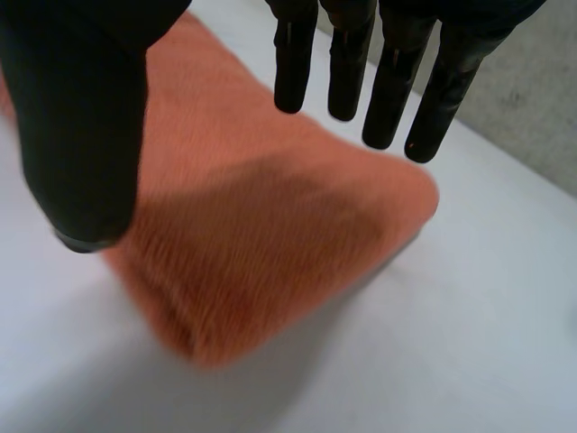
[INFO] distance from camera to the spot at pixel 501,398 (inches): 7.3
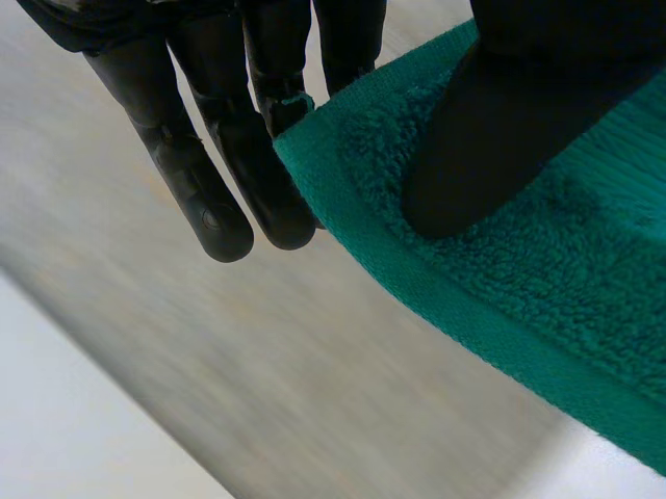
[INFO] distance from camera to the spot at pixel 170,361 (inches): 20.5
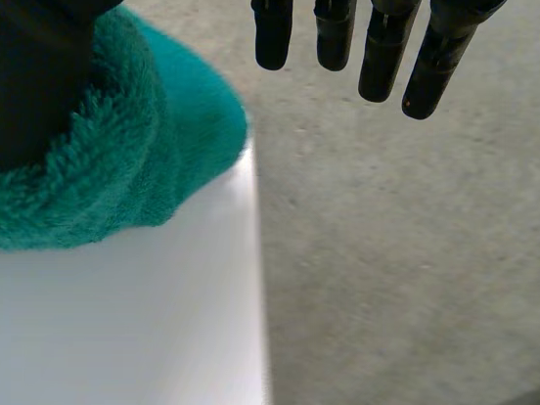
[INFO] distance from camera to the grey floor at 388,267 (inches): 26.5
